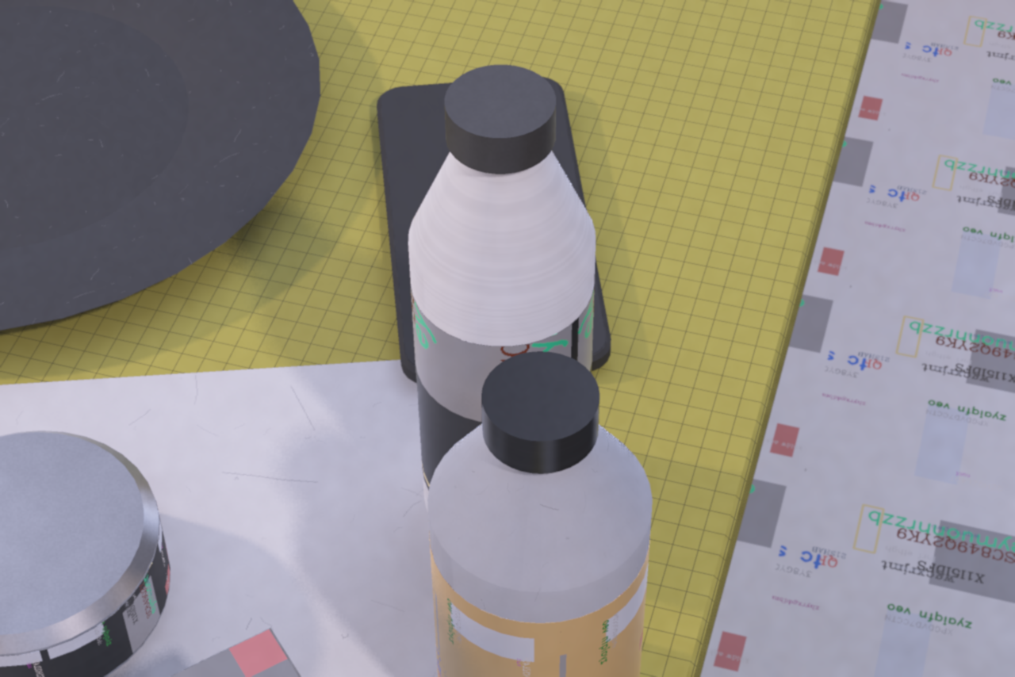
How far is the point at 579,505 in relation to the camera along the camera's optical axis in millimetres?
517

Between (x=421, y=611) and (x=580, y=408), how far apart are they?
0.153 meters

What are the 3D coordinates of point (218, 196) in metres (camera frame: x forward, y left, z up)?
(0.746, 0.107, 0.053)

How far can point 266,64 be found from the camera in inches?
31.36

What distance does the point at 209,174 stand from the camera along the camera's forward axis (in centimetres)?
75.7

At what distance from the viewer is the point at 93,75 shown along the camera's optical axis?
2.646 feet

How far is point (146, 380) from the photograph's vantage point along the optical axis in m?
0.702

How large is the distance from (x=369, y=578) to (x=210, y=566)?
0.051 m

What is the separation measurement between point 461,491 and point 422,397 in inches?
3.67

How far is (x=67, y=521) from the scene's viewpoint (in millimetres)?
617

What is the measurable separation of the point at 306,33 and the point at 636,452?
237 mm

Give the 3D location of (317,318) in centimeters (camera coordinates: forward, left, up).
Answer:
(72.2, 6.8, 0.7)

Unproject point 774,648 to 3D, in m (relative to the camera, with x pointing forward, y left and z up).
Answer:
(1.705, -0.225, -0.262)

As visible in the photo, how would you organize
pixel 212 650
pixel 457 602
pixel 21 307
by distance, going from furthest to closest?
1. pixel 21 307
2. pixel 212 650
3. pixel 457 602

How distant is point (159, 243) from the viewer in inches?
28.70

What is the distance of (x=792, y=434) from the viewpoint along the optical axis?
186.2 centimetres

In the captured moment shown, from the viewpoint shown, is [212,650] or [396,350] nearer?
[212,650]

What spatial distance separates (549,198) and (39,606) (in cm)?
19.5

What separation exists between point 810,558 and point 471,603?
126.8 cm

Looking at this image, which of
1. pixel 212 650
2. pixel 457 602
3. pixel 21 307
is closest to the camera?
pixel 457 602

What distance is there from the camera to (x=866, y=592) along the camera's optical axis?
5.717 feet

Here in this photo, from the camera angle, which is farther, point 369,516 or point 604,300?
point 604,300
